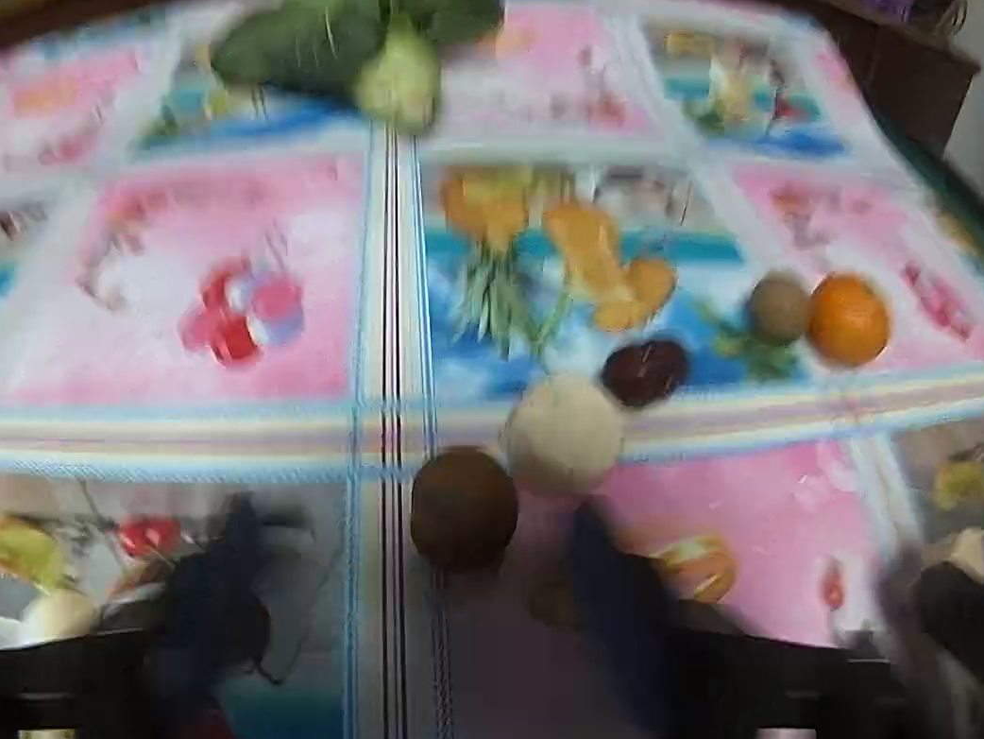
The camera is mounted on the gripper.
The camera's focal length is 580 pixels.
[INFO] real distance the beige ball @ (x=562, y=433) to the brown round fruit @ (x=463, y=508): 0.031 metres
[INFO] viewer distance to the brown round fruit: 0.111 metres
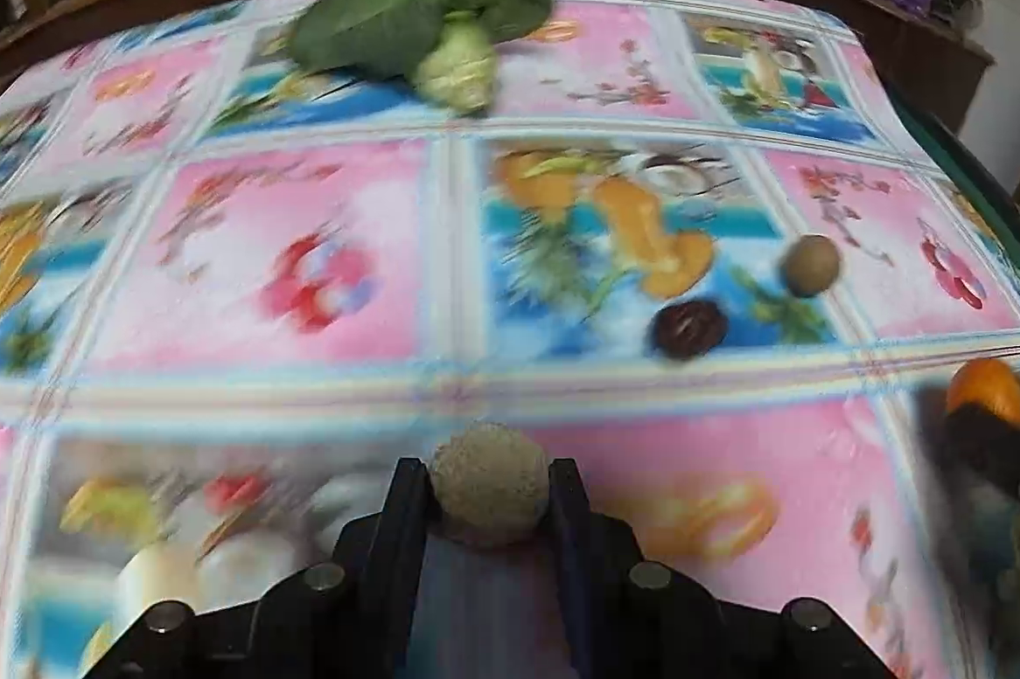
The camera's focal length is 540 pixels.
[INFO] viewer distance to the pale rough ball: 0.107 metres
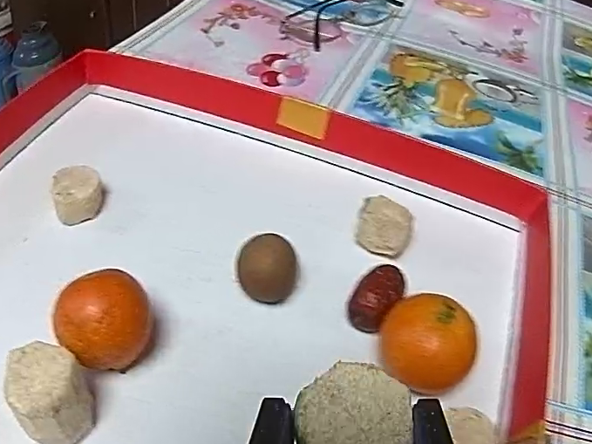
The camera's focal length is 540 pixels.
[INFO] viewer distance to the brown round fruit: 0.186 metres
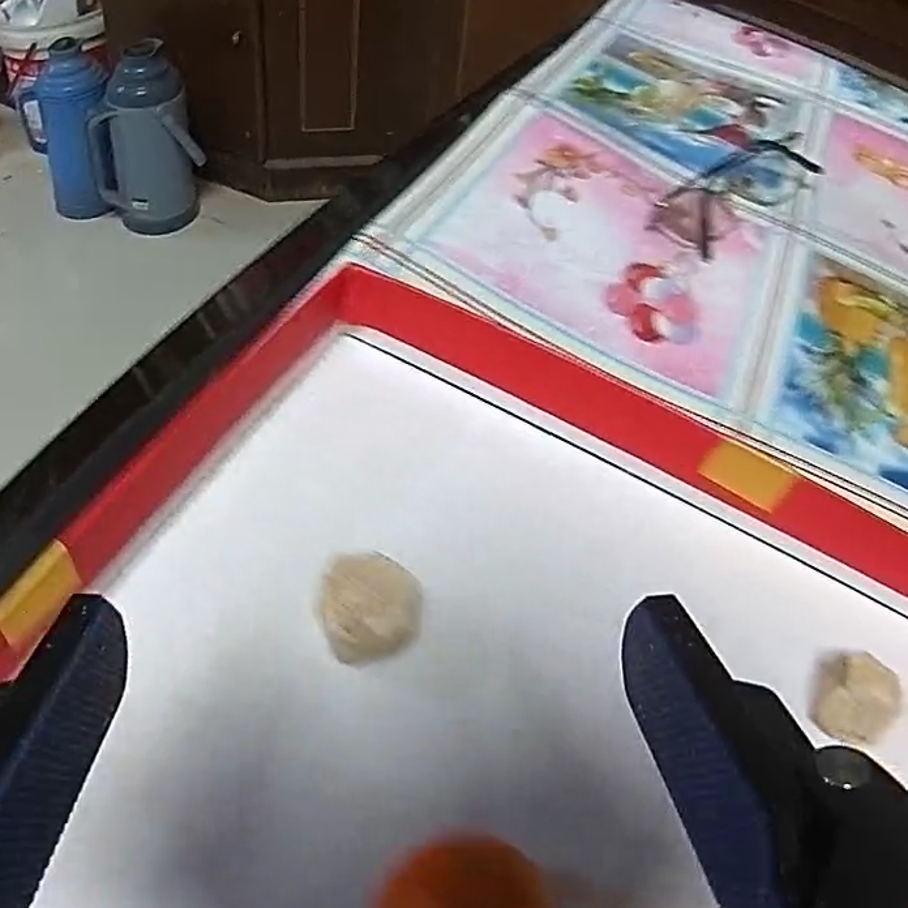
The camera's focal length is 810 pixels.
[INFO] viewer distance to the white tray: 0.230 metres
